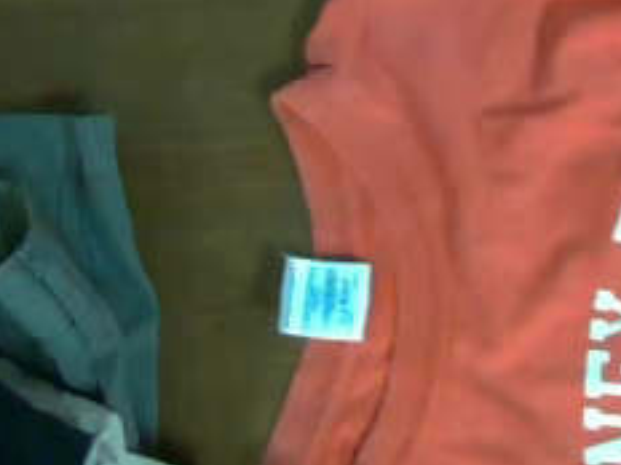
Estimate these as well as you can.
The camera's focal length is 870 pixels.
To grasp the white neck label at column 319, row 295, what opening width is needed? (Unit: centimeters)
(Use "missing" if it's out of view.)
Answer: 3.9cm
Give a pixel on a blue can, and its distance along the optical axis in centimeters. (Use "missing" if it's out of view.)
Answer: missing
